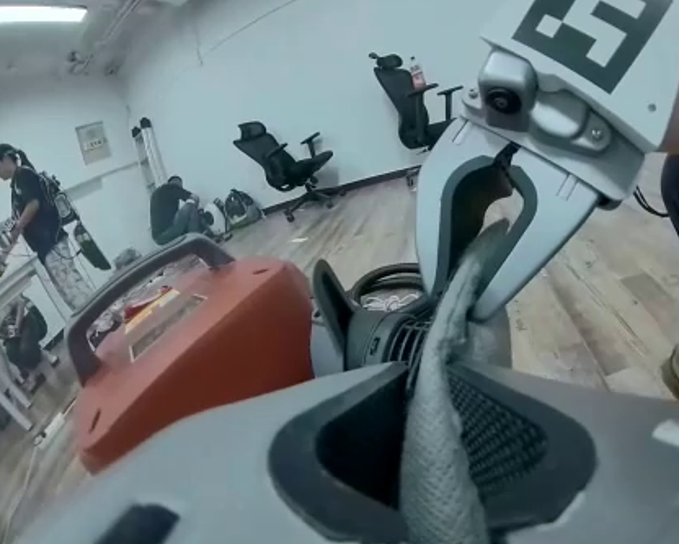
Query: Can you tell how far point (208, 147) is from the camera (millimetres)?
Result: 2877
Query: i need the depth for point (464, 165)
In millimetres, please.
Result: 114
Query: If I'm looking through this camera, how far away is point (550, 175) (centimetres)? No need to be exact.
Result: 8
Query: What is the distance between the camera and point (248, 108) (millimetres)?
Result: 2464
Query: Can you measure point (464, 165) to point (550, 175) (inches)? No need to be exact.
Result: 2
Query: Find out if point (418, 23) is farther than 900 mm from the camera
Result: yes
